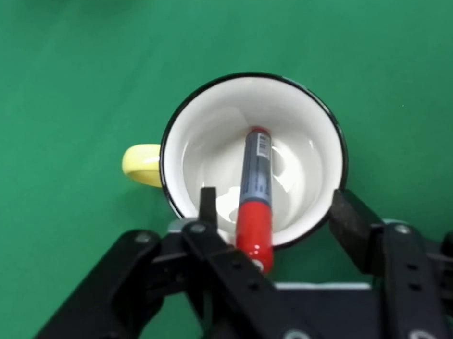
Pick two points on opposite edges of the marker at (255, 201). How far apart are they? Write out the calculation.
Real size ≈ 1.6 cm
Endpoints: (239, 201), (271, 201)
Apparent size = 271 - 239 = 32 px
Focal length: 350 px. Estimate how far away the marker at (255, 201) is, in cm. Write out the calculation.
Distance from the camera = focal length * real size / apparent size = 350 * 1.6 / 32 = 17.5 cm
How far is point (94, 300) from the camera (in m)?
0.088
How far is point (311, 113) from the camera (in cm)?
18.6
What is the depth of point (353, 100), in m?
0.267
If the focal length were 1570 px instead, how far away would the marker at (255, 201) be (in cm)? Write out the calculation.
Distance from the camera = focal length * real size / apparent size = 1570 * 1.6 / 32 = 78.5 cm
